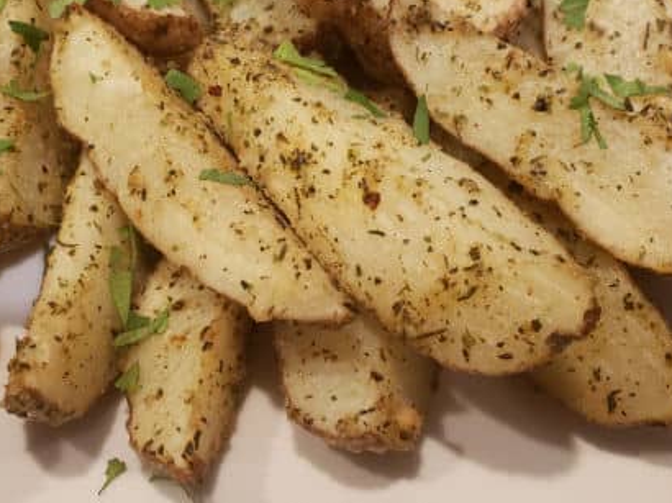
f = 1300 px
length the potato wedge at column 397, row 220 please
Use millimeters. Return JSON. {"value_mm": 87}
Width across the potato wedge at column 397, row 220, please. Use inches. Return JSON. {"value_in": 1.2}
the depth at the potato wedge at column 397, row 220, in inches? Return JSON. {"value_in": 9.6}
